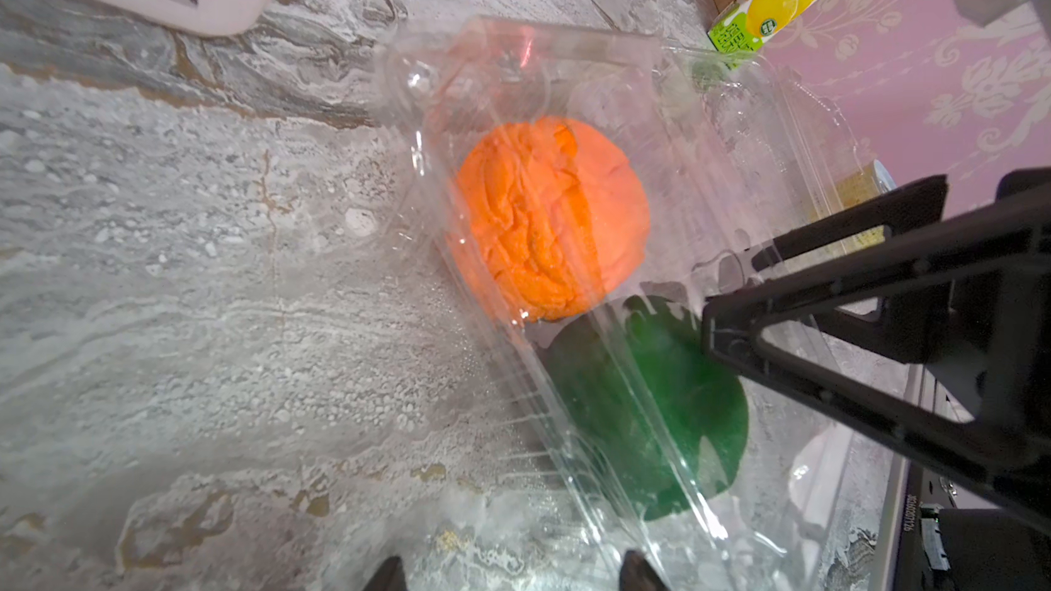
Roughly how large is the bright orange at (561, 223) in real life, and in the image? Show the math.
Physical size ≈ 5.8 cm
Edges: (525, 123), (592, 307)
Size in pixels = √((592 − 525)² + (307 − 123)²) = 196 px
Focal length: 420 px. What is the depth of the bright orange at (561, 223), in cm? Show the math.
Distance from the camera = focal length × physical size / size in pixels = 420 × 5.8 / 196 = 12.4 cm
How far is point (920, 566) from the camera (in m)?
0.321
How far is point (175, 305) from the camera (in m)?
0.110
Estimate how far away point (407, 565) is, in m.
0.124
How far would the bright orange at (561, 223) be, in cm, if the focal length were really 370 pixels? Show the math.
Distance from the camera = focal length × physical size / size in pixels = 370 × 5.8 / 196 = 10.9 cm
